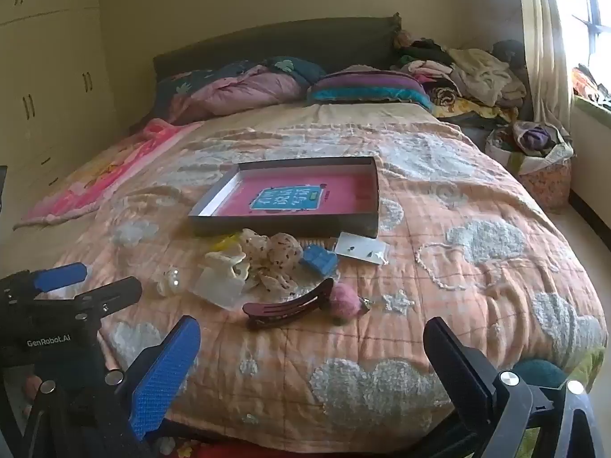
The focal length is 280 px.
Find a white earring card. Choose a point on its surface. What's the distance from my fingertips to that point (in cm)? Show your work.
Where the fingertips would meet: at (315, 318), depth ≈ 12.9 cm
White earring card: at (362, 250), depth ≈ 35.8 cm
Ahead = object depth − fingertip depth = 35.8 − 12.9 = 22.9 cm
Right of the fingertips ≈ 6.4 cm
Down from the fingertips ≈ -2.7 cm
Straight-line distance = √(ahead² + right² + down²) = √(22.9² + 6.4² + (-2.7)²) = 23.9 cm
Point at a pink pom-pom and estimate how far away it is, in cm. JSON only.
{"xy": [348, 301], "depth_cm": 28.0}
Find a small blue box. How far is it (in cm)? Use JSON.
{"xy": [319, 258], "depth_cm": 34.0}
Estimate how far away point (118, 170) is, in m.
0.79
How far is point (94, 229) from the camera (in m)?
0.52
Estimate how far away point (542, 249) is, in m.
0.32
